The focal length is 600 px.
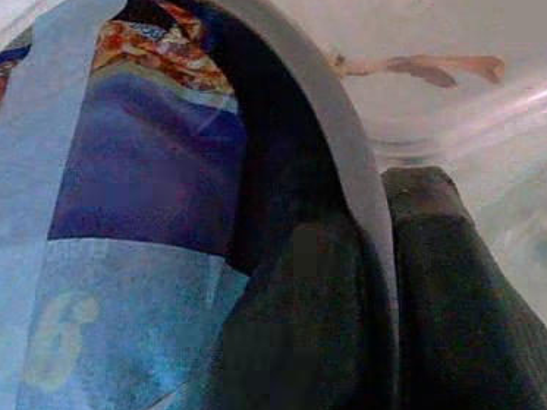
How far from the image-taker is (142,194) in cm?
10.5

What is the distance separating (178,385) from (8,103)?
0.235ft

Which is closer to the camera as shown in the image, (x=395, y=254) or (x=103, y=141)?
(x=395, y=254)

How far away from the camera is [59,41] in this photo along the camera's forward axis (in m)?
0.129

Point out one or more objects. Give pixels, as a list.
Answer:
- round bowl (289,101)

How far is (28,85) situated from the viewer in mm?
126

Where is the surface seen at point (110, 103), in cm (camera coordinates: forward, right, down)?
(11.4, -3.1, -1.9)

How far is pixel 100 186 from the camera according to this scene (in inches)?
4.14

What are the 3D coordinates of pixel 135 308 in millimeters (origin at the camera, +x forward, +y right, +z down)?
(98, -22, 16)

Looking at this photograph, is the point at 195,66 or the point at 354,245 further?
the point at 195,66

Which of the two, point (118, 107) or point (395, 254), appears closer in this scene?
point (395, 254)

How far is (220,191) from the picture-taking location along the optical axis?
110 mm

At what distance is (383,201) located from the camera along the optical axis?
0.079 meters

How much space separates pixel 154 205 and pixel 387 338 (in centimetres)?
5.1

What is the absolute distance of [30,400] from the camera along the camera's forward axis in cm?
9.7

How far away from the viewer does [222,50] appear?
0.398ft

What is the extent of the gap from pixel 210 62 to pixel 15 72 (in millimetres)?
44

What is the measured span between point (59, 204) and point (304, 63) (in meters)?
0.048
